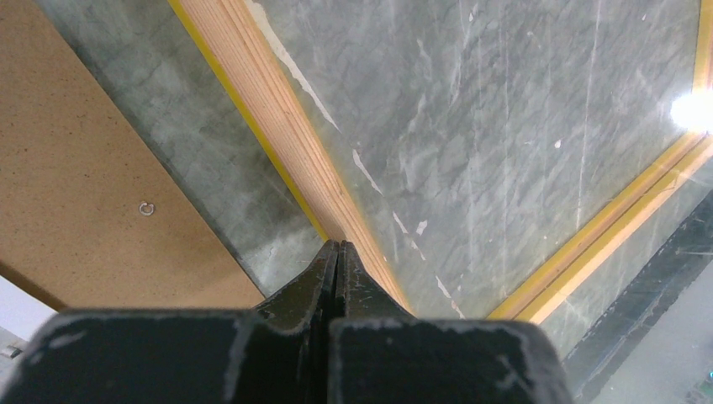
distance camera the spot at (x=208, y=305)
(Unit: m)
About 0.149 m
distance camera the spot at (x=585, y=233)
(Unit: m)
About 0.282 m
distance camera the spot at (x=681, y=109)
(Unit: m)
About 0.294 m
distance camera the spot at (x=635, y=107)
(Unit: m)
About 0.261 m
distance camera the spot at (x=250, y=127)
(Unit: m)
About 0.137 m
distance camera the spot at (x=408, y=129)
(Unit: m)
About 0.172 m
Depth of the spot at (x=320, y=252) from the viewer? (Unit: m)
About 0.128 m
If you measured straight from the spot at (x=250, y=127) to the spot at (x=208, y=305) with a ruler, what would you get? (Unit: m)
About 0.075 m
